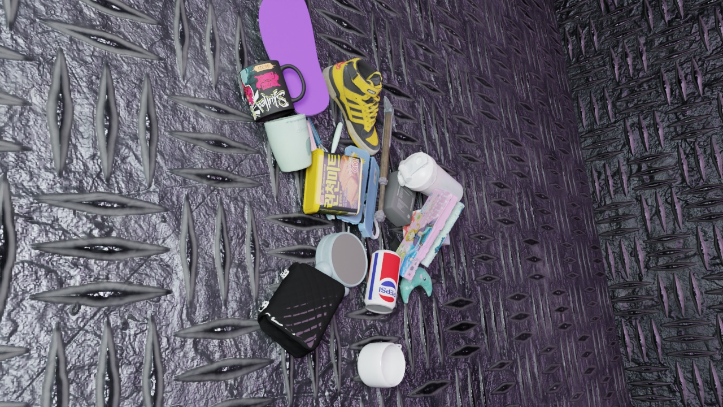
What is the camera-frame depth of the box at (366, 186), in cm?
119.9
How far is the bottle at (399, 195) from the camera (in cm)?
133.6
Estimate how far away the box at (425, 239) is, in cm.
125.3
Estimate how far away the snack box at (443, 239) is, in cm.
134.3
